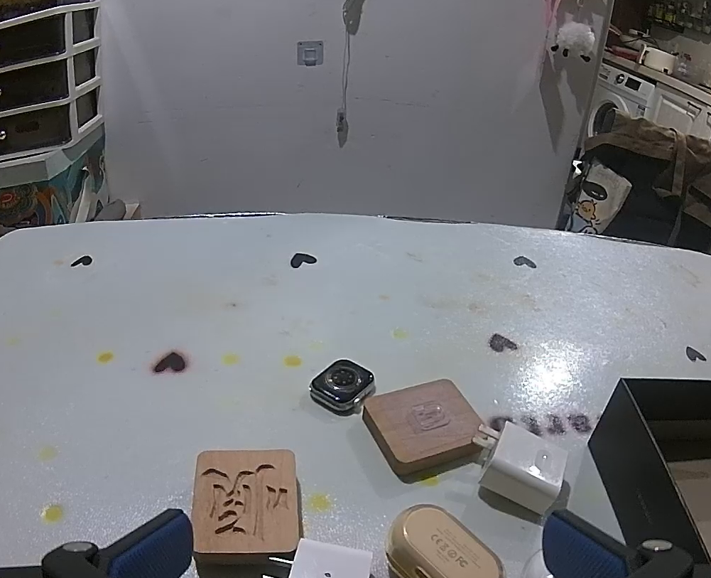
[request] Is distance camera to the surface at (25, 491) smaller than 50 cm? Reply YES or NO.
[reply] YES
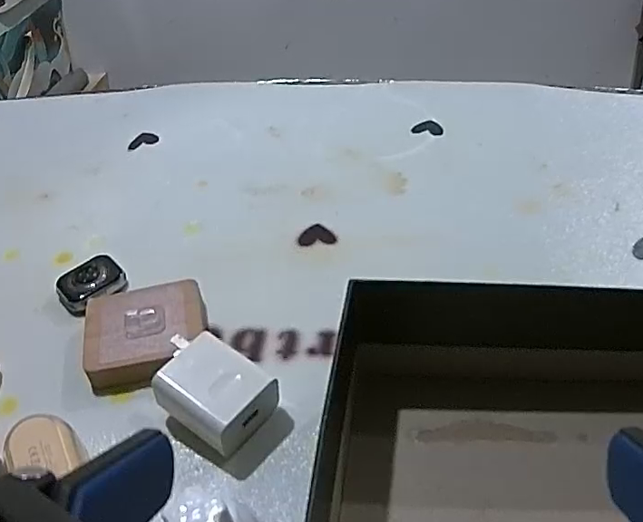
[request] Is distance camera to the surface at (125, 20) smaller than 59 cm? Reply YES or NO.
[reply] NO
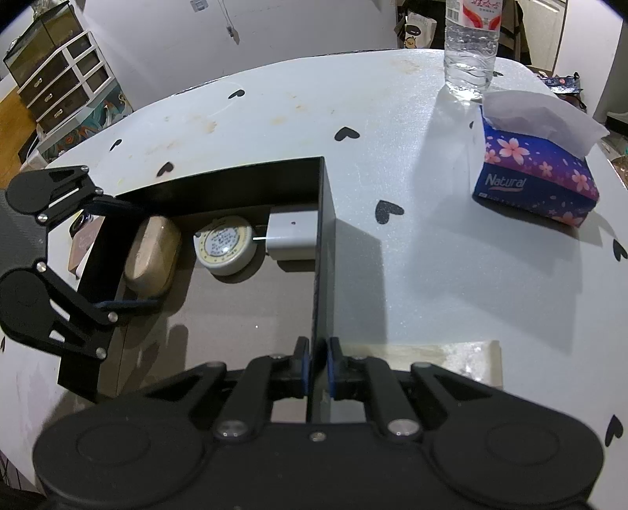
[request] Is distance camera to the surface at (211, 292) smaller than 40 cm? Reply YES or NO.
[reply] YES
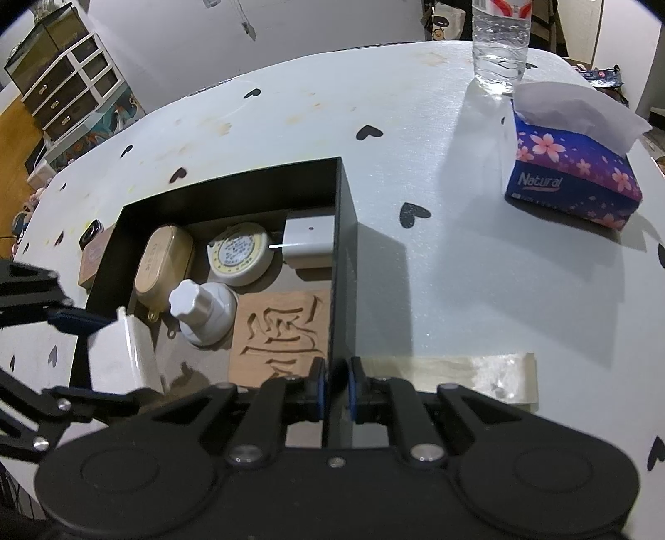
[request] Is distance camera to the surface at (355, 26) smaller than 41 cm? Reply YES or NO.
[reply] NO
